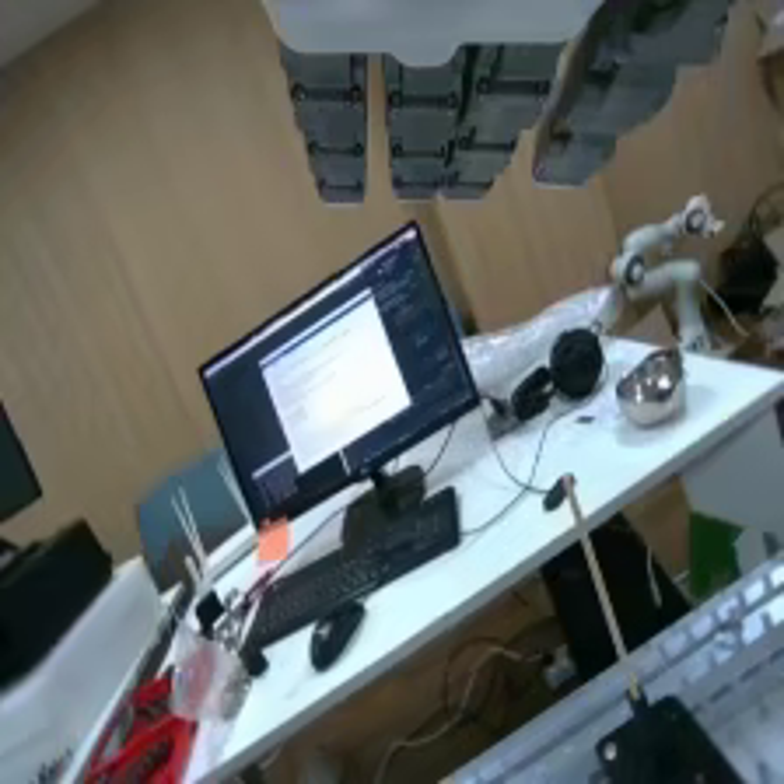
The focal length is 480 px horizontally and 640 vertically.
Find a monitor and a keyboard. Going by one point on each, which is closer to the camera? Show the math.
Monitor: pixel (369, 362), depth ≈ 103.8 cm
Keyboard: pixel (421, 533), depth ≈ 88.2 cm
Compare the depths: 88.2 < 103.8
Answer: keyboard
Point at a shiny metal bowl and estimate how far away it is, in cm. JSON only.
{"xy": [652, 393], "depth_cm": 78.3}
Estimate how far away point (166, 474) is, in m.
2.963
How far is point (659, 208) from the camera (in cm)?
275.8
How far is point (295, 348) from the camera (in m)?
1.053
